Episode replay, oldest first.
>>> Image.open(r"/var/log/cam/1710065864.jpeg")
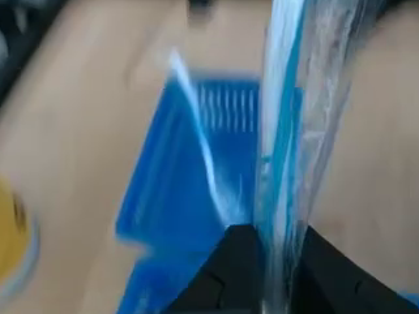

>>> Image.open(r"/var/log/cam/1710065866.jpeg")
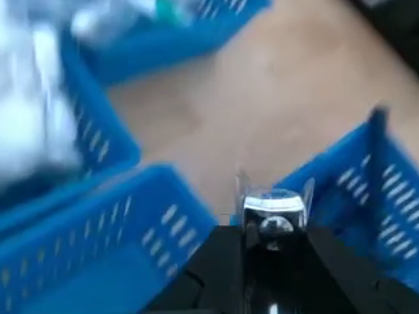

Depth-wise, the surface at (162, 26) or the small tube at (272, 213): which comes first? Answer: the small tube at (272, 213)
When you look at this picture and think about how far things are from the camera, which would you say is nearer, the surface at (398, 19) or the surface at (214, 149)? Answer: the surface at (214, 149)
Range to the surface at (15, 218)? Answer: 152 millimeters
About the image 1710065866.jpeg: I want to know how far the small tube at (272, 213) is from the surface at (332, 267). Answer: 22 millimeters
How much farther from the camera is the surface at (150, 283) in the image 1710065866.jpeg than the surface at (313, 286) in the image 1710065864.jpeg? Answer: 145 millimeters
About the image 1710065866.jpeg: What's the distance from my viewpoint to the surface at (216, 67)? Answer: 325 millimeters
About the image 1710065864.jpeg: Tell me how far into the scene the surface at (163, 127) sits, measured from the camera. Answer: 346 millimeters
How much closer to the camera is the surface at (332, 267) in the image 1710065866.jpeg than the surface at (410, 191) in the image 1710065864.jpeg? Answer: 255 millimeters
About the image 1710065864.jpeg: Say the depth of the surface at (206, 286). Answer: 70 millimeters
